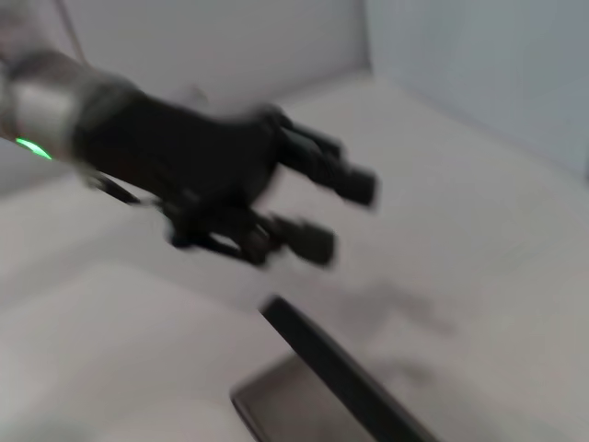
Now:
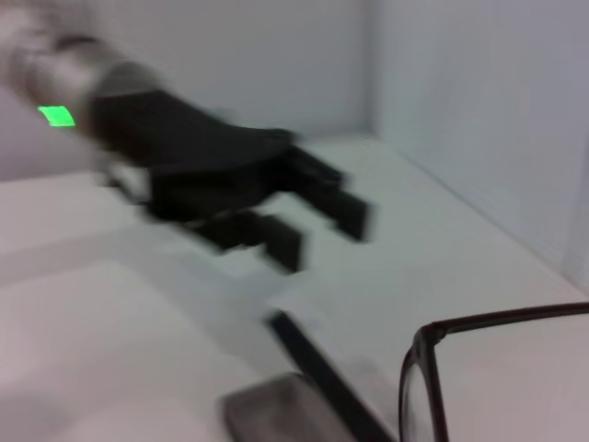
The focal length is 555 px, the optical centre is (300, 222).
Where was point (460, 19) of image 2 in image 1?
out of view
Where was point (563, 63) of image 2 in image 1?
out of view
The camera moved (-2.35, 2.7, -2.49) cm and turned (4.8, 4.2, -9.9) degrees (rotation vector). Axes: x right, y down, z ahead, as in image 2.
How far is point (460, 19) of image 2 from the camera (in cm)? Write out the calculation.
Same point in image 1: out of view, so can't triangulate
Estimated depth ≈ 56.8 cm
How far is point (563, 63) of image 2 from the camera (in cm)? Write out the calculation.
Same point in image 1: out of view, so can't triangulate
Estimated depth ≈ 47.2 cm
